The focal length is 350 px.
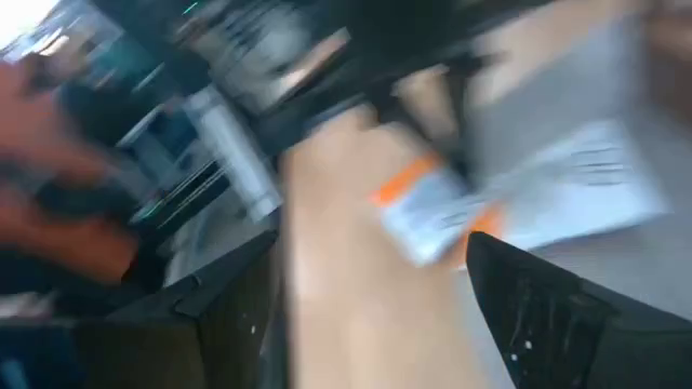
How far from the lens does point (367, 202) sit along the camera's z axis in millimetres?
277

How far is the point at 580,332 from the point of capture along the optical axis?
6.5 cm

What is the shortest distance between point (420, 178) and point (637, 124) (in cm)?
12.3

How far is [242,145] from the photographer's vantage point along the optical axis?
0.37m

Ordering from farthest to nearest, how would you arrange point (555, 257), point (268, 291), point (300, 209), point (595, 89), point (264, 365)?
1. point (300, 209)
2. point (264, 365)
3. point (595, 89)
4. point (555, 257)
5. point (268, 291)

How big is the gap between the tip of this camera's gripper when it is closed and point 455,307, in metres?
0.10

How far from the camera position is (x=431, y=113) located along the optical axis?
0.675ft

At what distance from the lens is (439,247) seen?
0.21 m

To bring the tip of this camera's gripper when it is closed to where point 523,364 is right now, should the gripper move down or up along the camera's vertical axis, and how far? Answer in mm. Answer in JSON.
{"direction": "down", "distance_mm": 22}

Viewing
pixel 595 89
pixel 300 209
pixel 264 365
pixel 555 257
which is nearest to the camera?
pixel 555 257

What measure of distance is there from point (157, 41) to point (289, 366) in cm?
31.7

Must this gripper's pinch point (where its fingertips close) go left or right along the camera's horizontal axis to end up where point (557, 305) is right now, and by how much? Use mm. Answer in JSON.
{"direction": "right", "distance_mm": 32}

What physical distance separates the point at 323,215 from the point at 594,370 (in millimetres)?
251

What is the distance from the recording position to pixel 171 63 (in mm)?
349

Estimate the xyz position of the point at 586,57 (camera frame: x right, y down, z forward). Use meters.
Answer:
(0.149, -0.084, 0.216)

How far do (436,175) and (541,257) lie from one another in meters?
0.09

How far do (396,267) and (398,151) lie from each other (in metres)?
0.10

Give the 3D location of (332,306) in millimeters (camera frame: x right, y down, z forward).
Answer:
(-9, 77, 241)

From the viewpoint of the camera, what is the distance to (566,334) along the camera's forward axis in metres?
0.07

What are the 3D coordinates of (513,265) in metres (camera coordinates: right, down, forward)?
(0.041, 0.018, 0.086)

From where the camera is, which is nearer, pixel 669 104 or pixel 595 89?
pixel 669 104

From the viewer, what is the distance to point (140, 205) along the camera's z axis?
0.49 meters

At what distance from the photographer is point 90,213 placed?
0.46 metres

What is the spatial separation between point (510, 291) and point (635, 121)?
5.93 inches

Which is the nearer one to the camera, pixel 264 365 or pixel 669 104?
pixel 669 104

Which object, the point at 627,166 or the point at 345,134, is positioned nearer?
the point at 627,166

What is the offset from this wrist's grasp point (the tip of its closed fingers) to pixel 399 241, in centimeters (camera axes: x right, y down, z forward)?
(2.5, 1.4, 12.5)
